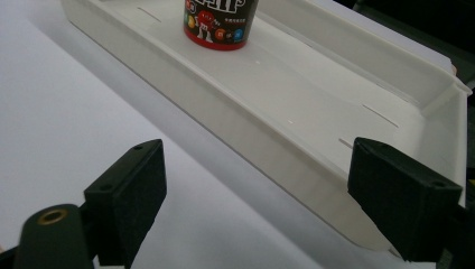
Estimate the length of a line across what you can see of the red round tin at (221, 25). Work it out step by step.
True size ≈ 6.0 cm
Edges: (184, 25), (250, 25)
Size in pixels = 250 − 184 = 66 px
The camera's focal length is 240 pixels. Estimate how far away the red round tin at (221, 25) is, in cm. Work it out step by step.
Depth = focal length × true size ÷ size in pixels = 240 × 6.0 ÷ 66 = 21.8 cm
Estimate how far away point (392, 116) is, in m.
0.227
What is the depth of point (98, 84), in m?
0.170
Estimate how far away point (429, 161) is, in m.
0.176
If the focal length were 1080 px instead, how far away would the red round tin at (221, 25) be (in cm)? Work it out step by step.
Depth = focal length × true size ÷ size in pixels = 1080 × 6.0 ÷ 66 = 98.2 cm
